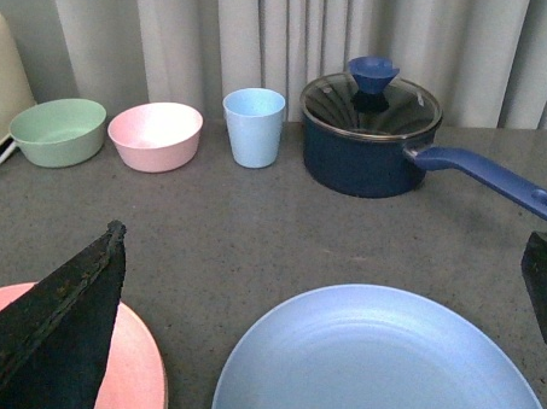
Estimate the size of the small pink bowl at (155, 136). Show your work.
Physical size ≈ 11.3 cm
Opposite edges: (110, 137), (198, 137)
Size in pixels = 198 - 110 = 88 px
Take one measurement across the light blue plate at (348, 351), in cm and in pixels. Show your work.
Physical size ≈ 20.1 cm
Opposite edges: (232, 352), (502, 352)
Size in pixels = 502 - 232 = 270 px
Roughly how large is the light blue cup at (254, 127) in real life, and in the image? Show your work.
Physical size ≈ 10.4 cm
Opposite edges: (254, 88), (254, 167)
Size in pixels = 167 - 88 = 79 px
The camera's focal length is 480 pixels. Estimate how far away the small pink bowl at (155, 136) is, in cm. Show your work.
Depth = focal length * physical size / size in pixels = 480 * 11.3 / 88 = 61.6 cm
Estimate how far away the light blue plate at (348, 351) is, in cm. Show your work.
Depth = focal length * physical size / size in pixels = 480 * 20.1 / 270 = 35.7 cm
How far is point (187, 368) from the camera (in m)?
0.369
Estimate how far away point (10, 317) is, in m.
0.072
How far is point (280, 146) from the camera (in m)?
0.644
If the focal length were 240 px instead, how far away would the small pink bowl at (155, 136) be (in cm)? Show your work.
Depth = focal length * physical size / size in pixels = 240 * 11.3 / 88 = 30.8 cm
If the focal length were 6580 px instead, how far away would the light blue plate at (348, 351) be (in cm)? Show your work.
Depth = focal length * physical size / size in pixels = 6580 * 20.1 / 270 = 489.8 cm
